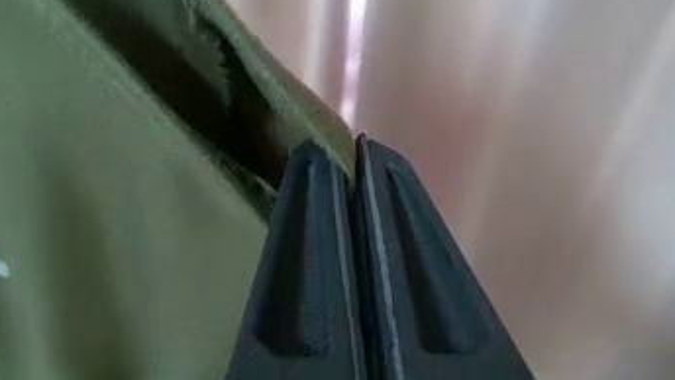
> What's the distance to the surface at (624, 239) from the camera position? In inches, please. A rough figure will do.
approx. 27in
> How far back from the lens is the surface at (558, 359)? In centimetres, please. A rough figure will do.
approx. 88cm
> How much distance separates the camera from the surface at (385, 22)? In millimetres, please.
approx. 688mm
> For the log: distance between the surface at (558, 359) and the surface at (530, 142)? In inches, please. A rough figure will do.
approx. 14in
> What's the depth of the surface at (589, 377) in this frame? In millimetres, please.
approx. 864mm
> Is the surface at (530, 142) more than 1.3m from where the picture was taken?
no
